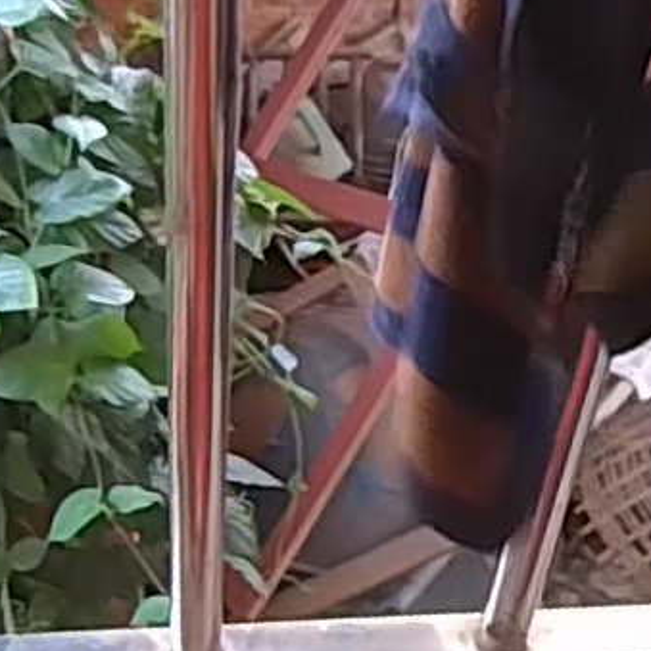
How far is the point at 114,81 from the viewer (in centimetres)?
121.3

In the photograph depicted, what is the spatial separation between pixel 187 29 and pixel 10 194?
0.863m

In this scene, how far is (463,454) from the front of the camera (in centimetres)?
37.8

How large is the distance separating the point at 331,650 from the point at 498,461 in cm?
13.5

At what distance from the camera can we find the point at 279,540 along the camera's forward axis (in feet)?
7.082

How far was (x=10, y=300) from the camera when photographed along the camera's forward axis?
3.166 ft

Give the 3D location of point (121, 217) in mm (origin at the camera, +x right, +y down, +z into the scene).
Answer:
(-192, -101, 1121)

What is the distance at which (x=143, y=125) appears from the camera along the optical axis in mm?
1212

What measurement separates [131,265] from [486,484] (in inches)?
35.01

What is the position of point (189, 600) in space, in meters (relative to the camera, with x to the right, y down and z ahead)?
(-0.050, 0.100, 0.433)

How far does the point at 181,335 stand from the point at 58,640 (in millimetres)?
168

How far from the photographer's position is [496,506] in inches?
15.05

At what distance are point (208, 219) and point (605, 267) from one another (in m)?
0.105

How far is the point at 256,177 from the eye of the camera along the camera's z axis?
135.5 cm

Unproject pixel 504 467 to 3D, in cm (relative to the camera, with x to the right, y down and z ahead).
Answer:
(5.5, 4.4, 37.7)

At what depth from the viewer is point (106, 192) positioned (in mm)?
1095

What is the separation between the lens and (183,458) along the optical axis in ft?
1.244
